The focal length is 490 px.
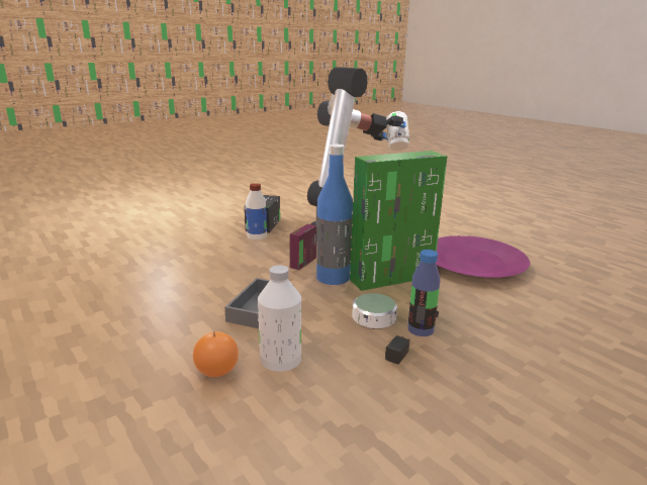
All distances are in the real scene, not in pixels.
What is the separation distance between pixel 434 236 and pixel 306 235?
11.46 inches

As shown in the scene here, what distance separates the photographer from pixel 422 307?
867 mm

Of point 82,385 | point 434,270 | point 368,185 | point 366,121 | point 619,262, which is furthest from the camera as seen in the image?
point 366,121

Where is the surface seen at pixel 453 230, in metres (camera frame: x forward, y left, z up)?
(1.399, -0.375, 0.034)

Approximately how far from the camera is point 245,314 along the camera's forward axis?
0.903m

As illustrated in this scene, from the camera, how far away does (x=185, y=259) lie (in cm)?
118.7

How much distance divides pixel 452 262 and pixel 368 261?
27.2 cm

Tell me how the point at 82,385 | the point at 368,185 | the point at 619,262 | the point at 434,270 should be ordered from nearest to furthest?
the point at 82,385 → the point at 434,270 → the point at 368,185 → the point at 619,262

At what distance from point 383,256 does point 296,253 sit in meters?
0.210

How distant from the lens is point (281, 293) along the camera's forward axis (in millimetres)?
749

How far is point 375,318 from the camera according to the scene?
0.896 metres

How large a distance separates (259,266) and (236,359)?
0.413 metres

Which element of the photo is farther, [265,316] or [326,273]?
[326,273]

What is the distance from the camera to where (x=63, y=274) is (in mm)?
1099

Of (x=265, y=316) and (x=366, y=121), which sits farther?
(x=366, y=121)

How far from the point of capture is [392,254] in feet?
3.433

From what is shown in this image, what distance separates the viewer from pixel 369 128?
143.1cm

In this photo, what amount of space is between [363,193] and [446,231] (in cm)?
50.0

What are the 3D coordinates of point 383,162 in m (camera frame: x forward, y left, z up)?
(0.955, -0.118, 0.158)

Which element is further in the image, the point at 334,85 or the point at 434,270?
the point at 334,85

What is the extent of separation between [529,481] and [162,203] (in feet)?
4.362

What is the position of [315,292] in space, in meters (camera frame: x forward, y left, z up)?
(1.040, 0.016, -0.107)

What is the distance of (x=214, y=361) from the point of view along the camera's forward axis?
739 mm
